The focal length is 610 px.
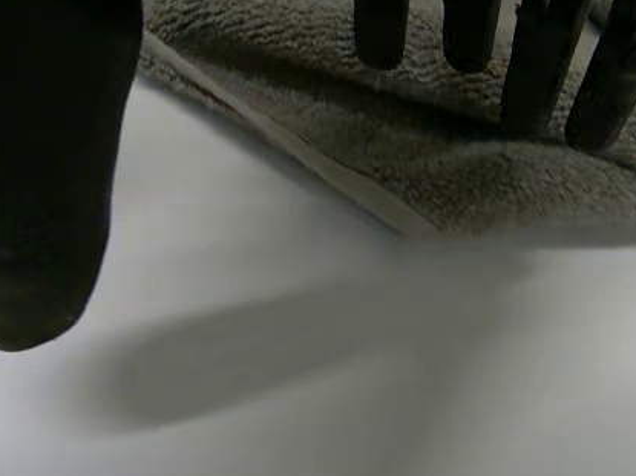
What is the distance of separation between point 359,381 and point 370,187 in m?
0.065

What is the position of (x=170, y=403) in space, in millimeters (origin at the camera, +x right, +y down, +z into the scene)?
(-36, 40, 147)

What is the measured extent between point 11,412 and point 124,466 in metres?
0.030

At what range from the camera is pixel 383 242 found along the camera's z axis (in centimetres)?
18.8

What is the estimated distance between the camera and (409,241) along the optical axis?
19.0cm

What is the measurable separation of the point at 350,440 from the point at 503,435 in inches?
1.63

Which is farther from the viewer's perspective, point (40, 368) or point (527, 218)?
point (527, 218)

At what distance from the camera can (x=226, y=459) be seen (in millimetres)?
139

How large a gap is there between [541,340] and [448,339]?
0.030 m

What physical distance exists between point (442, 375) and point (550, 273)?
5.8 cm

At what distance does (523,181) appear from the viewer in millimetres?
196

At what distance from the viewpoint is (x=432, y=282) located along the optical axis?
0.182 meters

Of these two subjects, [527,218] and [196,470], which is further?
[527,218]

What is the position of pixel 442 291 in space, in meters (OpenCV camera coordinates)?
(0.038, 0.016, 0.180)

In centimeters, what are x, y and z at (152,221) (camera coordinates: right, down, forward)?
(-4.8, -0.5, 18.1)

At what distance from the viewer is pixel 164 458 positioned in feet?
0.453

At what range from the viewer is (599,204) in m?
0.201

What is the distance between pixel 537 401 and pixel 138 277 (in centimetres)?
11.5

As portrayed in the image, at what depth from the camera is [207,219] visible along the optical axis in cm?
18.4

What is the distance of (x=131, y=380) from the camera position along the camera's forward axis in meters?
0.149
